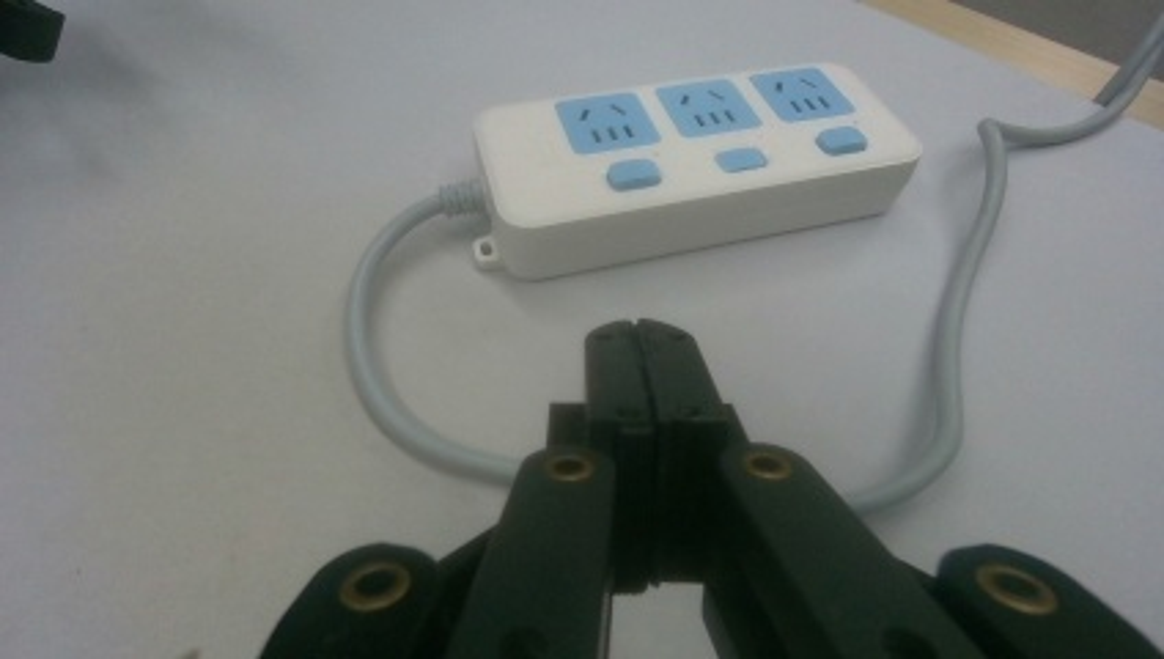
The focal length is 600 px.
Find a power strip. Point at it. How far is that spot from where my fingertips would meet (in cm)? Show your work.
Where the fingertips would meet: at (628, 364), depth: about 11.2 cm
Power strip: at (657, 171), depth: about 21.3 cm
Ahead = object depth - fingertip depth = 21.3 - 11.2 = 10.1 cm
Right of the fingertips: about 1.8 cm
Down from the fingertips: about -6.3 cm
Straight-line distance = sqrt(ahead^2 + right^2 + down^2) = sqrt(10.1^2 + 1.8^2 + (-6.3)^2) = 12.0 cm
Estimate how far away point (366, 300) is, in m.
0.207
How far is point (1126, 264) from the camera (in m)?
0.237
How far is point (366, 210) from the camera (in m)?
0.244
